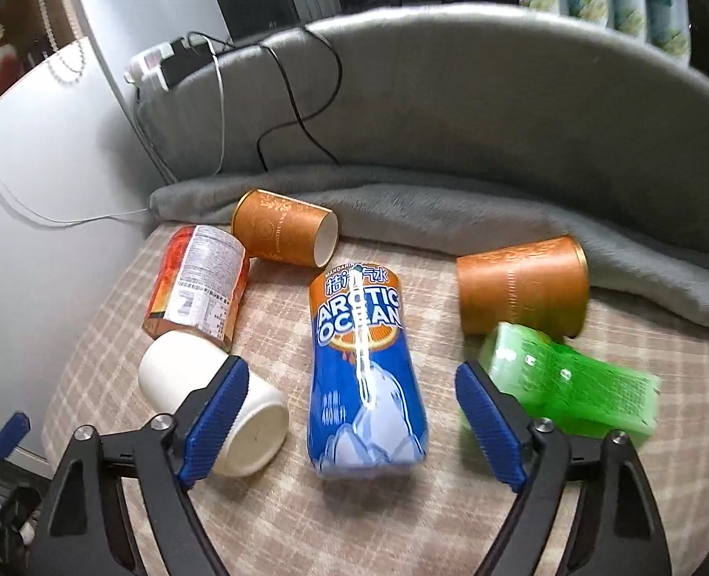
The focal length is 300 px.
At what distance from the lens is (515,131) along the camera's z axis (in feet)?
0.625

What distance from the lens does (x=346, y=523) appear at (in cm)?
14.9

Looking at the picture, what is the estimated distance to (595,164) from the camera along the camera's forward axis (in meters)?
0.172

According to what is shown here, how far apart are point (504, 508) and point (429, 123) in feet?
0.955

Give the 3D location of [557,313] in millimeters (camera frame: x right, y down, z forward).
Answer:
(124, 16, 154)

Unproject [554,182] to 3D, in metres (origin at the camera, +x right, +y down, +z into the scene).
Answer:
(0.173, -0.089, 0.207)

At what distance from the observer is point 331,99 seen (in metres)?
0.234

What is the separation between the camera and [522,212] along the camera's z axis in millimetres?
209

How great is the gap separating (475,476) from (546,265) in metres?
0.140

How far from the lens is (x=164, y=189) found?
15.41 inches

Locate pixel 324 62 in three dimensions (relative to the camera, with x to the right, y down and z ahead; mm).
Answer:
(-25, -193, 205)

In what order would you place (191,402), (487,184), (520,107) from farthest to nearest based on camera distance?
1. (487,184)
2. (520,107)
3. (191,402)

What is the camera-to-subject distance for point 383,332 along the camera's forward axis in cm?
16.7

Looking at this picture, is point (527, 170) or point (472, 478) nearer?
point (472, 478)

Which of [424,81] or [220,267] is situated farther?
[220,267]

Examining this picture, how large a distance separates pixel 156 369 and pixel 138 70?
395 millimetres

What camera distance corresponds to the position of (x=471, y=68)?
16.6 centimetres

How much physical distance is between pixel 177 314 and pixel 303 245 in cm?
11.9

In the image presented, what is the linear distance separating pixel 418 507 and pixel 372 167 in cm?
28.9

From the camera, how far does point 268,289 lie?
0.286 metres

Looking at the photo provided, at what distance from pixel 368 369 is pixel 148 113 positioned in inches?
19.13

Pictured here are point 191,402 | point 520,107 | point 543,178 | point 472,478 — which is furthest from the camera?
point 543,178

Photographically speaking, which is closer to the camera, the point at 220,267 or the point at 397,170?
the point at 220,267
